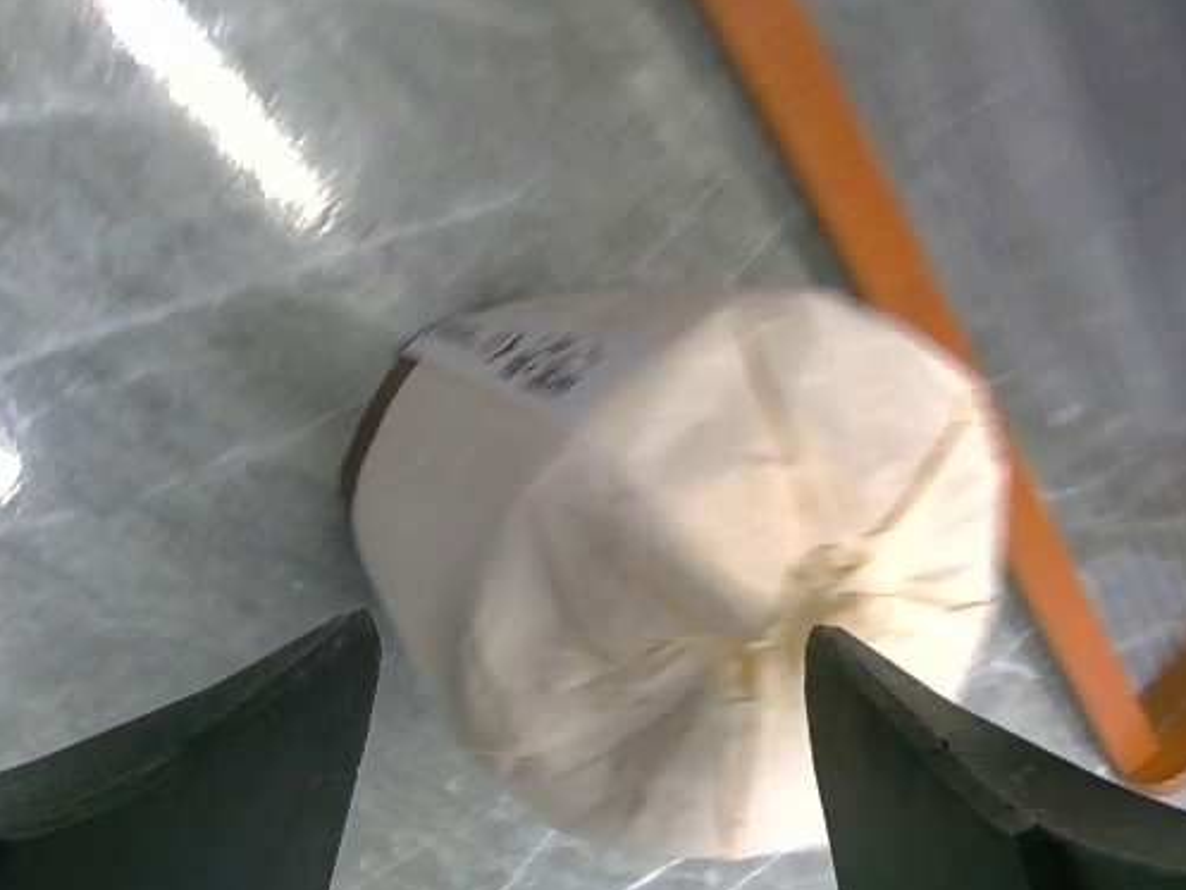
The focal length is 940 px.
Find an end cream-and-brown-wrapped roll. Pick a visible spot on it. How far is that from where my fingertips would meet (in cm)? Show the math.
Where the fingertips would meet: pixel (587, 640), depth ≈ 14.9 cm
End cream-and-brown-wrapped roll: pixel (619, 497), depth ≈ 14.2 cm
Forward = object depth - fingertip depth = 14.2 - 14.9 = -0.7 cm
Right of the fingertips ≈ 0.5 cm
Down from the fingertips ≈ -2.2 cm
Distance = √(forward² + right² + down²) = √((-0.7)² + 0.5² + (-2.2)²) = 2.4 cm
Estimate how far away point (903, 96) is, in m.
0.274
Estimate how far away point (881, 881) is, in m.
0.105
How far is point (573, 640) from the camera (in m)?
0.151
